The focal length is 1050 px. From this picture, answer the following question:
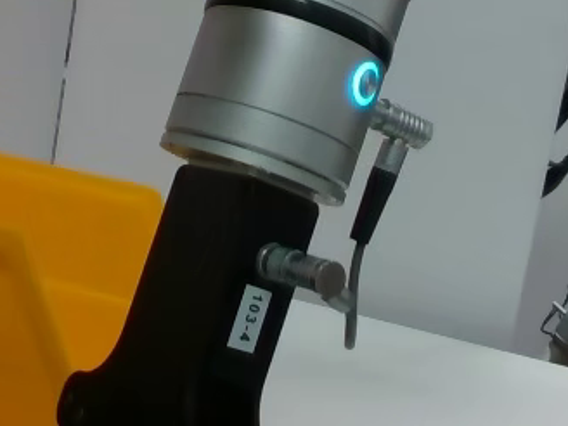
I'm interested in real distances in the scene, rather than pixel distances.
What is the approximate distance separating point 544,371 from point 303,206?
0.50 m

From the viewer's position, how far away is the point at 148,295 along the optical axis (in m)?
0.30

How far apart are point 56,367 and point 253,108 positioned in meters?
0.18

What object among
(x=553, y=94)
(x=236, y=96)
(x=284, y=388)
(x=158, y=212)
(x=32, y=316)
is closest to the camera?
(x=236, y=96)

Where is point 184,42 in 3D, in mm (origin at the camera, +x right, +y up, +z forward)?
(-82, 141, 862)

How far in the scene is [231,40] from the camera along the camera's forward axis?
29.7cm

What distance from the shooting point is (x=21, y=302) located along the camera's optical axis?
0.42 metres

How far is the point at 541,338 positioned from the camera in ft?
8.32

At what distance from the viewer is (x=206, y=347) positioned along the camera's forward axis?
0.968 feet

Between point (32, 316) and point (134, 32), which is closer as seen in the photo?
point (32, 316)

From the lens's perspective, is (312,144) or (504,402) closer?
(312,144)

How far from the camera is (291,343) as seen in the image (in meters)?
0.72

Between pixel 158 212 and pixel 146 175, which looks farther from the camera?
pixel 146 175

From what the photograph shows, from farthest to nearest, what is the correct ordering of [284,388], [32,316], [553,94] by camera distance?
[553,94] > [284,388] > [32,316]

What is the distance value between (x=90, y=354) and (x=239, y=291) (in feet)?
0.88

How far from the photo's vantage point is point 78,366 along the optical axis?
0.55 m

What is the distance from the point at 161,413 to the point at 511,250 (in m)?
0.58

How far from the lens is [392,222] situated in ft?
2.78

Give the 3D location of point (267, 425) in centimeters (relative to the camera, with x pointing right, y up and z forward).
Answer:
(-0.9, -11.5, 57.9)

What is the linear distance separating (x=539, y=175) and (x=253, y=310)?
0.56 meters

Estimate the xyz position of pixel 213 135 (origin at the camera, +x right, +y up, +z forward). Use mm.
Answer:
(-20, 22, 293)

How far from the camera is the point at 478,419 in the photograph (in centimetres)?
64.5
